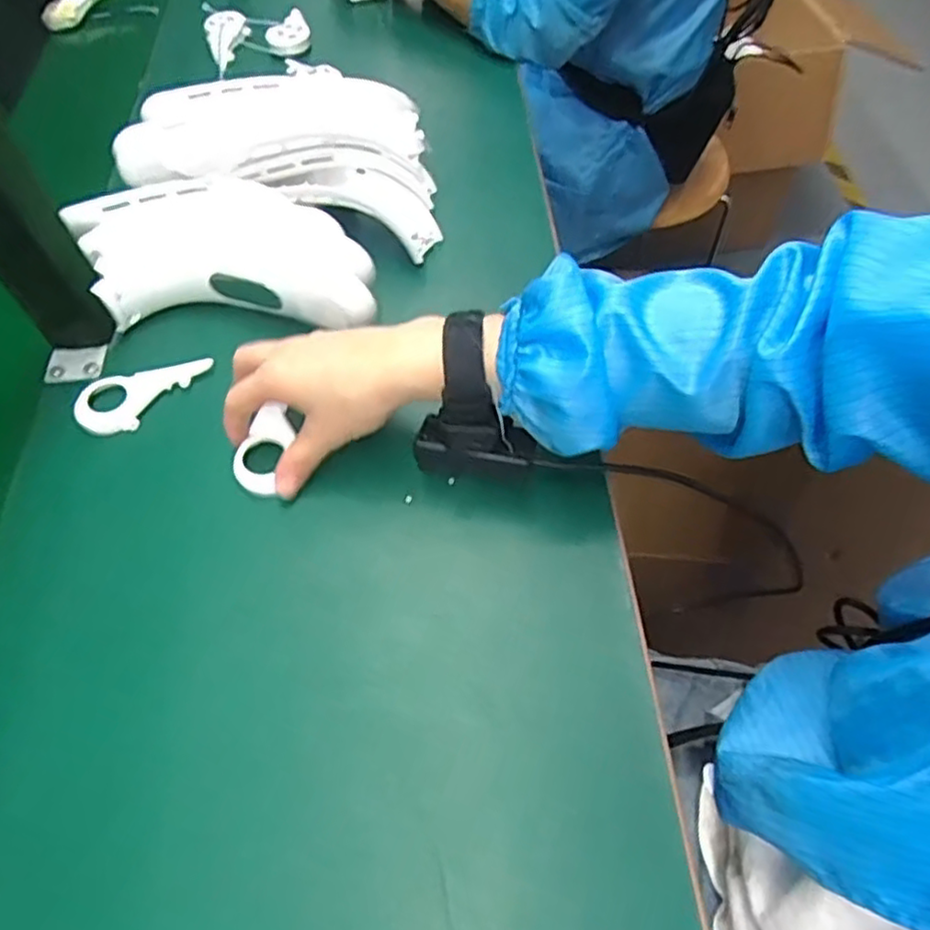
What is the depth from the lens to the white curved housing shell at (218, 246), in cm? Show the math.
Opposite edges: (87, 260), (369, 254)
True size parallel to the image plane ≈ 21.3 cm
Size in the image = √((369 − 87)² + (260 − 254)²) = 282 px
Focal length ≈ 690 px
Distance from the camera = focal length × true size / size in the image = 690 × 21.3 / 282 = 52.1 cm
